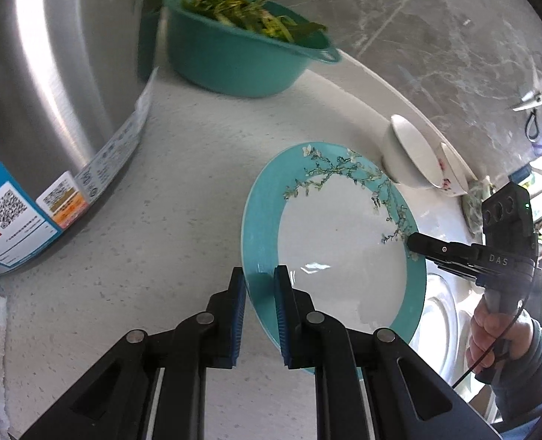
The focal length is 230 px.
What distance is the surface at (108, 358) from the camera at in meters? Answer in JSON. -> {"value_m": 0.049}
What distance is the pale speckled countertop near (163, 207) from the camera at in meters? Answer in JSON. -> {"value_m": 0.167}
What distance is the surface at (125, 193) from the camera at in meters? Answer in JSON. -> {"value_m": 0.155}
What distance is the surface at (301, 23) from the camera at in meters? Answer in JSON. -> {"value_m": 0.251}
